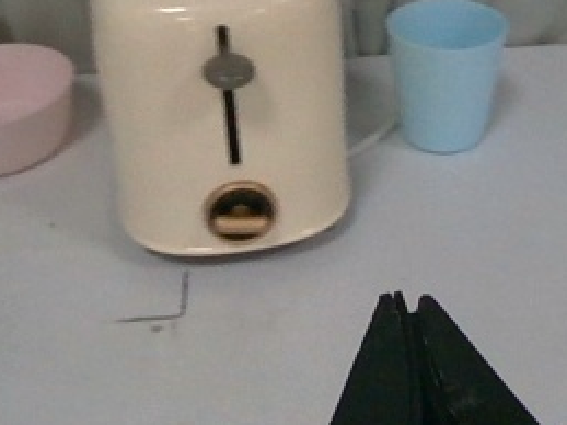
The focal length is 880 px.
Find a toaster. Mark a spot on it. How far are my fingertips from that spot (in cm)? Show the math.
Where the fingertips would meet: at (369, 312), depth ≈ 10.0 cm
Toaster: at (220, 51), depth ≈ 41.8 cm
Ahead = object depth − fingertip depth = 41.8 − 10.0 = 31.8 cm
Right of the fingertips ≈ -4.6 cm
Down from the fingertips ≈ -5.3 cm
Straight-line distance = √(ahead² + right² + down²) = √(31.8² + (-4.6)² + (-5.3)²) = 32.6 cm
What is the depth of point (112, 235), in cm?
51.8
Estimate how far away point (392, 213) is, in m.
0.53
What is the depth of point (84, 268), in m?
0.49
